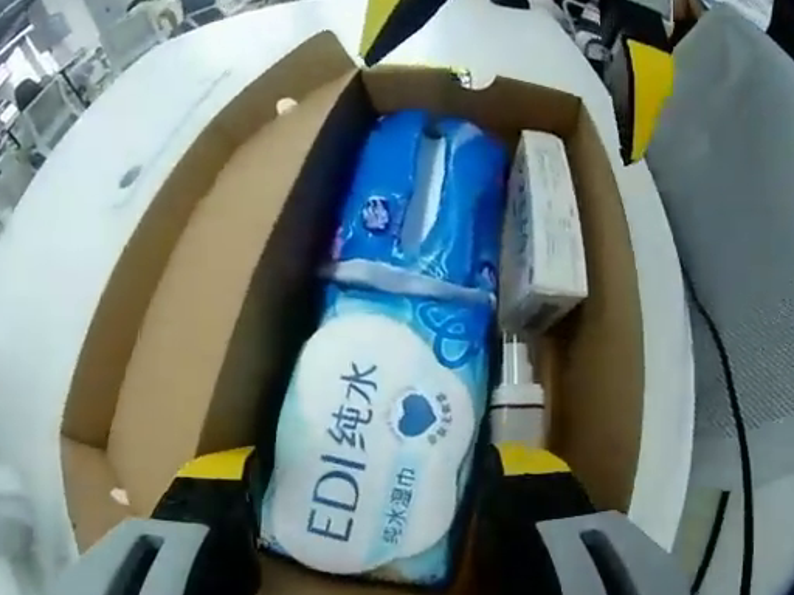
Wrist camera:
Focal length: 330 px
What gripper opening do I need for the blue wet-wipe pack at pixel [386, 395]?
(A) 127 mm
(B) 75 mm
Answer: B
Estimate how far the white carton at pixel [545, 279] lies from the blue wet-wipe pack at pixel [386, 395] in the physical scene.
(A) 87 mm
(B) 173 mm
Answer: A
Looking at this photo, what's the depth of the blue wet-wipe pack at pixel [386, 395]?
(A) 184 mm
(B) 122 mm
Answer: B
